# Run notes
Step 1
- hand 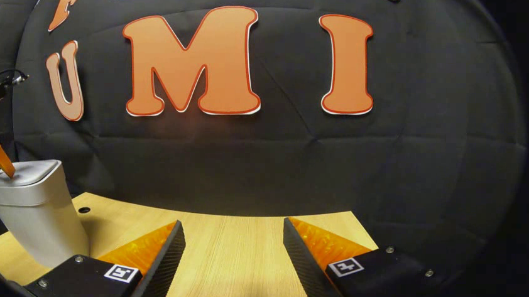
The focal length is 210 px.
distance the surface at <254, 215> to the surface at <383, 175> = 45 cm
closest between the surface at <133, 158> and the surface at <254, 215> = The surface at <133, 158>
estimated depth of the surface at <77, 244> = 26 cm
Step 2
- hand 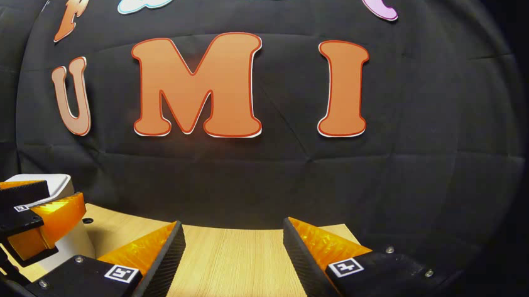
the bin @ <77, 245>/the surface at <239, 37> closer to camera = The bin @ <77, 245>
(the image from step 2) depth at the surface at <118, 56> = 42 cm
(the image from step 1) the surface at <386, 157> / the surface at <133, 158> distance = 78 cm
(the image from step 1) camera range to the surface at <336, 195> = 60 cm
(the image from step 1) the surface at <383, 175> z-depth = 57 cm
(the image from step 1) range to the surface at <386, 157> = 55 cm
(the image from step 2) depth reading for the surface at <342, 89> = 50 cm
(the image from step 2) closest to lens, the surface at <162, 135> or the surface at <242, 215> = The surface at <162, 135>
